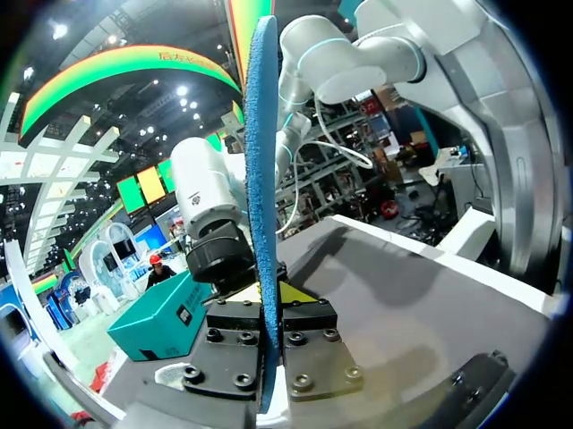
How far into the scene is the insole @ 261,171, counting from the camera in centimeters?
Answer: 6.5
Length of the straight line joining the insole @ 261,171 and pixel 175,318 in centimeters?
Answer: 52.7
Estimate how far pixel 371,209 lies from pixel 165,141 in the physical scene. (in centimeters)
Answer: 725.3
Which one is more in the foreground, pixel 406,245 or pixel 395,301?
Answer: pixel 395,301
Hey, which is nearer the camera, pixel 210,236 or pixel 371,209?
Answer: pixel 210,236
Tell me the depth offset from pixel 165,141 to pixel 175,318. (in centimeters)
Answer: -558.1
